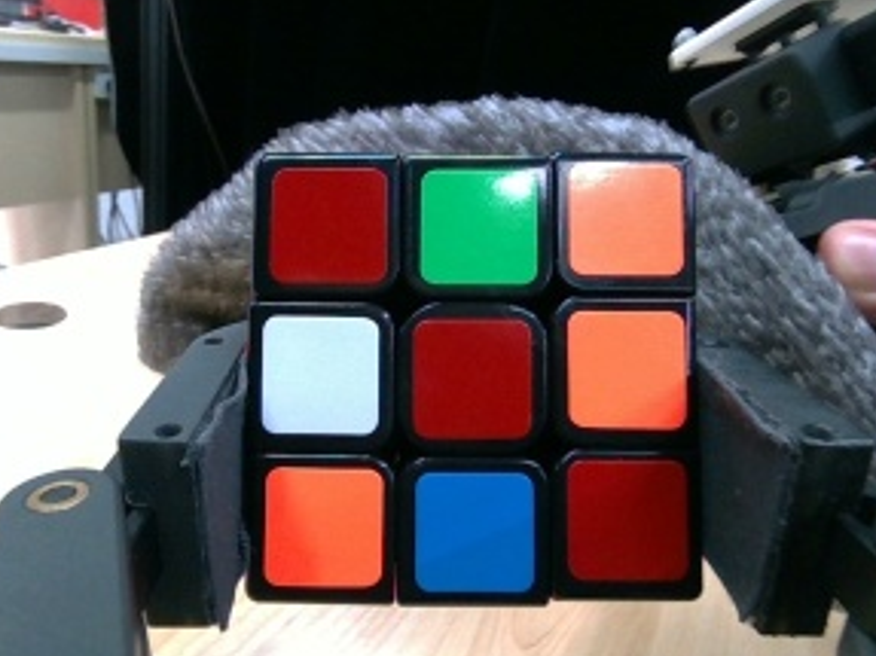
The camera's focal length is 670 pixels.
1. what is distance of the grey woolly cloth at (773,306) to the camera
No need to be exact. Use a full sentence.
The grey woolly cloth at (773,306) lies at roughly 12 cm from the camera.
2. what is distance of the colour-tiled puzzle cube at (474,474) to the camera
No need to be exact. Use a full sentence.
The colour-tiled puzzle cube at (474,474) lies at roughly 9 cm from the camera.
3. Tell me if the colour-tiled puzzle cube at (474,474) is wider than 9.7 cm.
no
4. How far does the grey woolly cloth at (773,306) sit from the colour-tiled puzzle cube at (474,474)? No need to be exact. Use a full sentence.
The distance from the colour-tiled puzzle cube at (474,474) to the grey woolly cloth at (773,306) is 8 cm.
